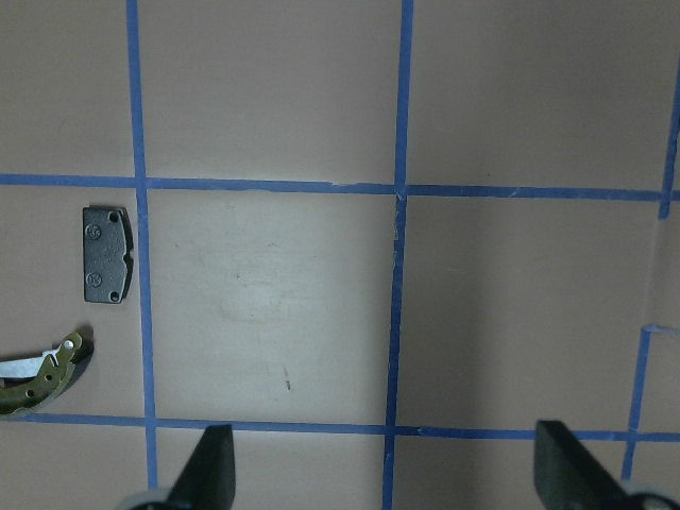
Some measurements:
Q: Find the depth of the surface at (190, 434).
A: Roughly 0.499 meters.
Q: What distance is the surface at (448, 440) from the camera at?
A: Estimated at 0.496 meters.
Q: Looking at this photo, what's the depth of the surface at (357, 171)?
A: The surface at (357, 171) sits about 0.452 meters away.
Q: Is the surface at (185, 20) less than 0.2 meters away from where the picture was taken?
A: No
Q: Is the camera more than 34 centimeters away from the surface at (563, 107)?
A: Yes
